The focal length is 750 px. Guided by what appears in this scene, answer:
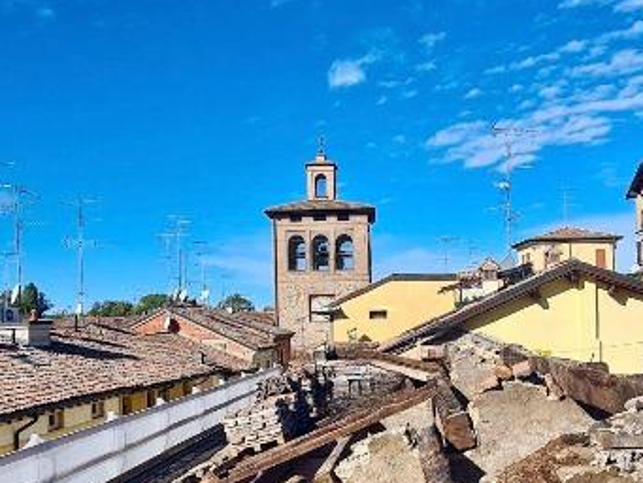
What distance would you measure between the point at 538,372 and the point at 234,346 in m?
24.3

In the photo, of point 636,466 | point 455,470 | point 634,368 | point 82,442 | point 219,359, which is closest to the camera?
point 636,466

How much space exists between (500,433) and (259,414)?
5114mm

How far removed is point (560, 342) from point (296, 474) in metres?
10.1

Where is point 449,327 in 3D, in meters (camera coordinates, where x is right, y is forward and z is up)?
(3.10, 17.93, -2.06)

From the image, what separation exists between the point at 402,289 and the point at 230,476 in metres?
27.7

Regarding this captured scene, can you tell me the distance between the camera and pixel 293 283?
47.0 meters

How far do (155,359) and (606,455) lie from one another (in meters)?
19.4

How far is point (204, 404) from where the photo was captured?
1680 cm

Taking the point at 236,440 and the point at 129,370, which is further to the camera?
the point at 129,370

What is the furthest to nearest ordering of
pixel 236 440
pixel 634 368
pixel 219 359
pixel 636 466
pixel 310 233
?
pixel 310 233, pixel 219 359, pixel 634 368, pixel 236 440, pixel 636 466

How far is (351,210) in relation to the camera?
152 ft

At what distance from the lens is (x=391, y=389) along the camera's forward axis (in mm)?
17551

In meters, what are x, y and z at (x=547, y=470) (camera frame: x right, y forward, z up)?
(2.16, 7.12, -2.18)

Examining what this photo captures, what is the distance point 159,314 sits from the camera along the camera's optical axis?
122 feet

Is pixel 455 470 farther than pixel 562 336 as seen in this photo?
No

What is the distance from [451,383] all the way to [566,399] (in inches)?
111

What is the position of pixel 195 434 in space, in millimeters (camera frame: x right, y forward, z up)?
(-2438, 15755, -3813)

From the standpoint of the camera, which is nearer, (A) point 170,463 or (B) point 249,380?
(A) point 170,463

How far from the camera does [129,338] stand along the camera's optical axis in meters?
28.9

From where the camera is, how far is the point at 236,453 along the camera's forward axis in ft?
39.9

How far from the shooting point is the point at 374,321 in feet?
122

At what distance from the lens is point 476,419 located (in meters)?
9.16
